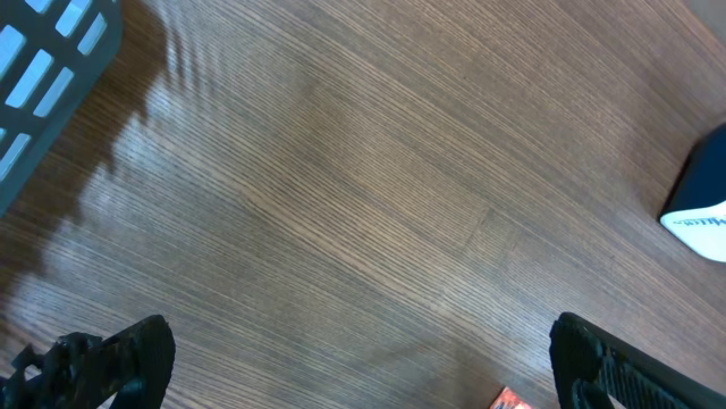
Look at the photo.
range to the spot at pixel (x=390, y=197): 0.273 m
range to the spot at pixel (x=352, y=327): 0.264 m
range to the spot at pixel (x=264, y=189): 0.250 m
range to the spot at pixel (x=694, y=53): 0.357 m
